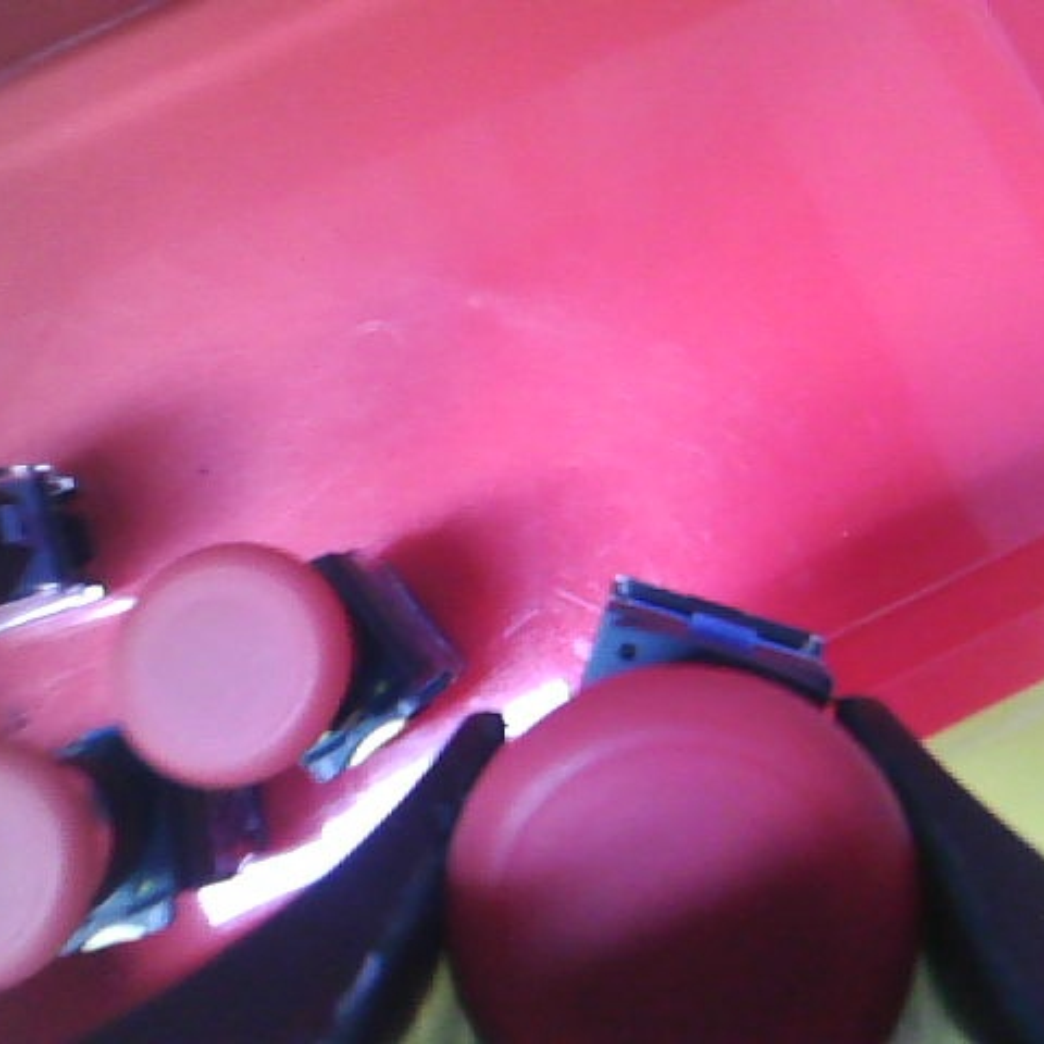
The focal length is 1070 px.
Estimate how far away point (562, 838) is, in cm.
8.1
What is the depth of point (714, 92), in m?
0.264
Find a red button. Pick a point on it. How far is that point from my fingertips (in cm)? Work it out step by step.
Where the fingertips would meet: at (690, 791), depth ≈ 11.7 cm
Red button: at (681, 868), depth ≈ 8.0 cm
Forward = object depth - fingertip depth = 8.0 - 11.7 = -3.7 cm
Right of the fingertips ≈ -0.2 cm
Down from the fingertips ≈ -0.4 cm
Straight-line distance = √(forward² + right² + down²) = √((-3.7)² + (-0.2)² + (-0.4)²) = 3.7 cm
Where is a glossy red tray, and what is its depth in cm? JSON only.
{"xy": [918, 331], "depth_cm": 25.4}
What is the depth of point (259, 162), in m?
0.264
